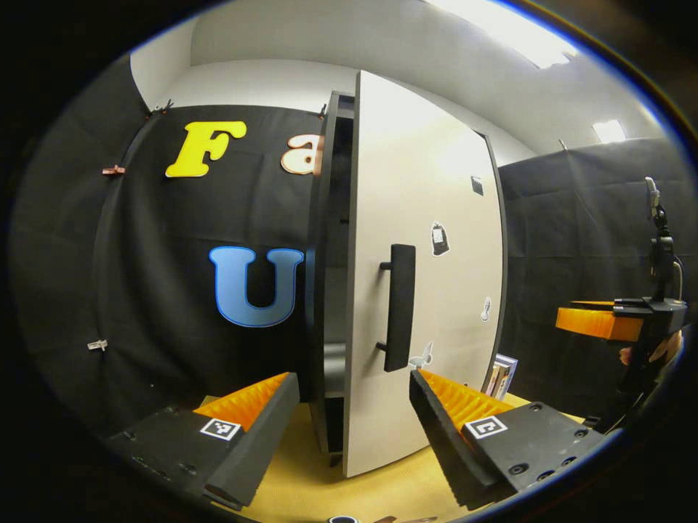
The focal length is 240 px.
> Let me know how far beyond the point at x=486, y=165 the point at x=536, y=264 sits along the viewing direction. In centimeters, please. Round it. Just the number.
47
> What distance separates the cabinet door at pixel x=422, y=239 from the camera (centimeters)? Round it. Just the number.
29
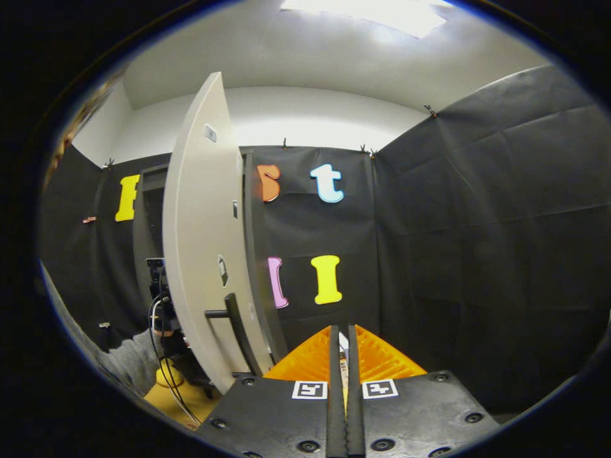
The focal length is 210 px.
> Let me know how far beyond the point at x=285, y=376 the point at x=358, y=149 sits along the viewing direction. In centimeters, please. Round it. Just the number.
118
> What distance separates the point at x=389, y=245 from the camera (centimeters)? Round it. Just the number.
101
